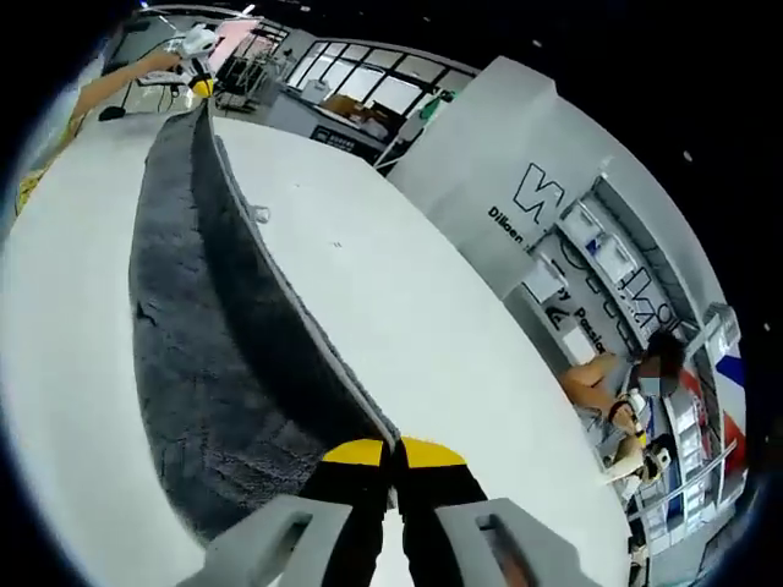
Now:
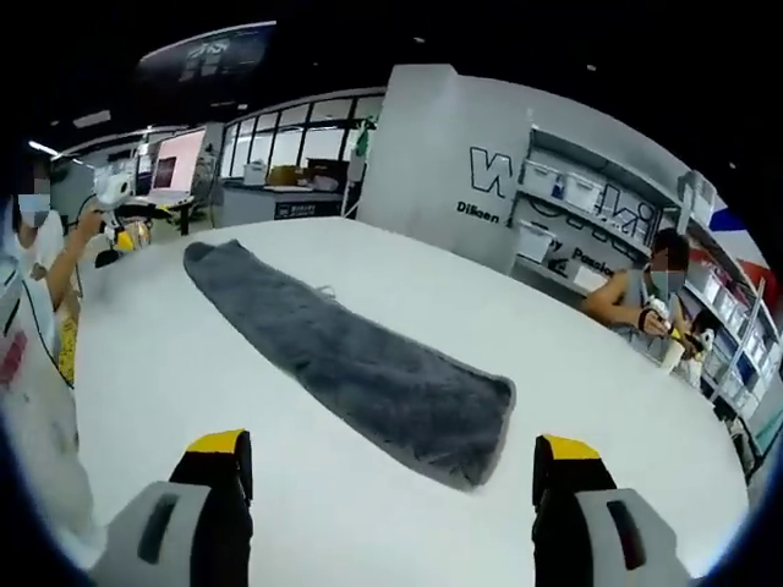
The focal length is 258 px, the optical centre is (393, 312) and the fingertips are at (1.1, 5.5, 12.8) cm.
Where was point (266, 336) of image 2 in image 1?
[145, 234]
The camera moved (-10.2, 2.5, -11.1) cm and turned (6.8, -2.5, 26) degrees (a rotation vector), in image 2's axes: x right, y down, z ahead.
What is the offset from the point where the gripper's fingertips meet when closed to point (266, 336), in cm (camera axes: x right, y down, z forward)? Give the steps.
Match in image 1: (145, 234)
Lens distortion: too large to triangulate
Depth by eye ≈ 31.7 cm
Right of the camera ≈ -17.2 cm
Down from the camera ≈ 3.3 cm
From the fingertips = (right, down, depth) - fingertips = (-17.2, 3.3, 31.7) - (1.1, 5.5, 12.8) = (-18.3, -2.2, 18.9) cm
Between the fingers? no
